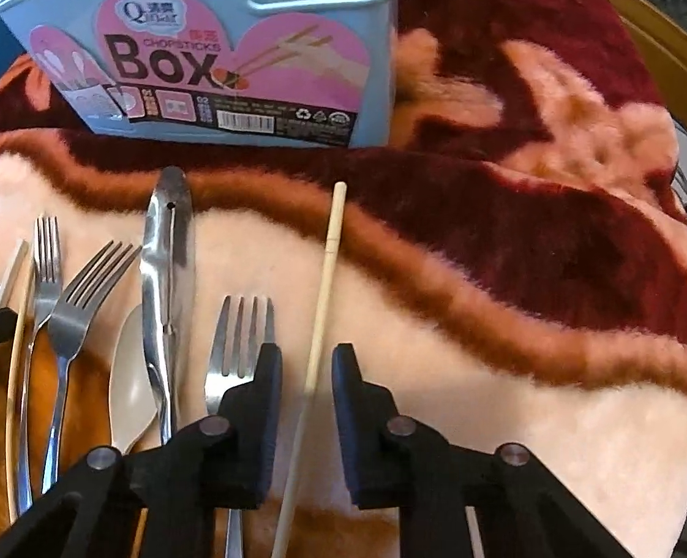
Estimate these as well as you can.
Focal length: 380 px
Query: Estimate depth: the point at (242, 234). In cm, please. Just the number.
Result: 14.8
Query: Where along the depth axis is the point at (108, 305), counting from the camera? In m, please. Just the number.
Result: 0.143
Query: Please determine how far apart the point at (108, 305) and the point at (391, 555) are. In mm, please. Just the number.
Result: 155
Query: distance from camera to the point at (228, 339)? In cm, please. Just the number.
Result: 13.4
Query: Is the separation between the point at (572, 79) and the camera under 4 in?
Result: No.
